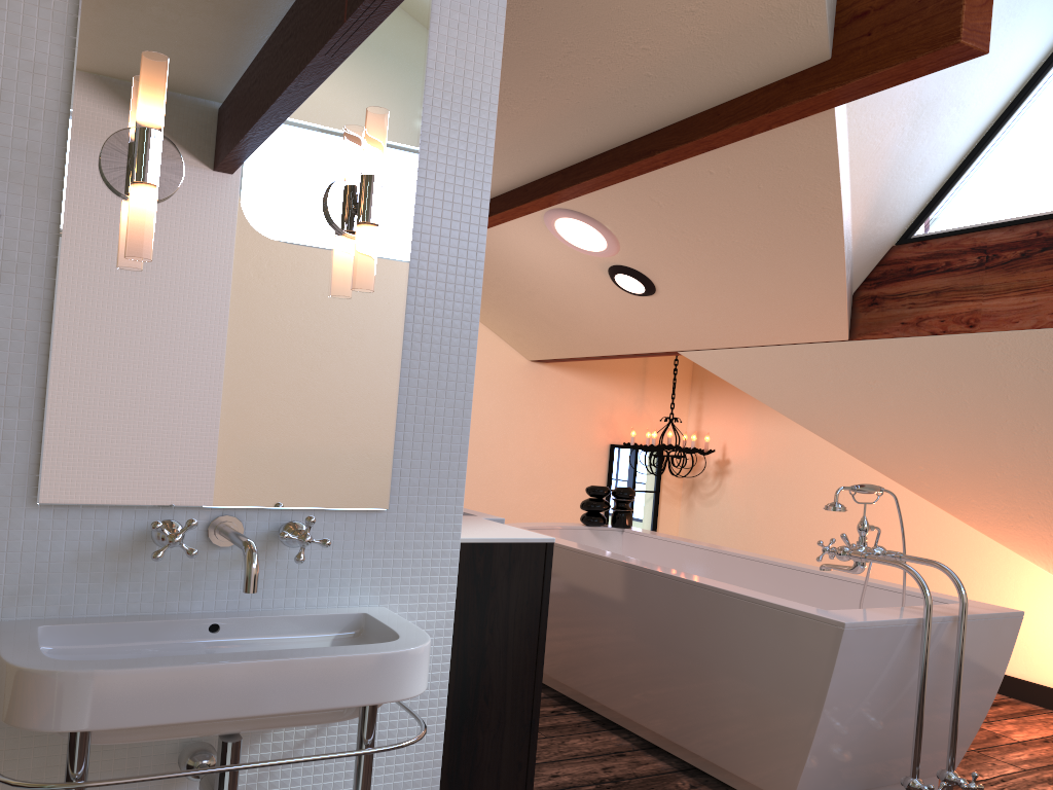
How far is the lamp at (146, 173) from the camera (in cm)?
148.7
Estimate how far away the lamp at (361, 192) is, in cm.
167.2
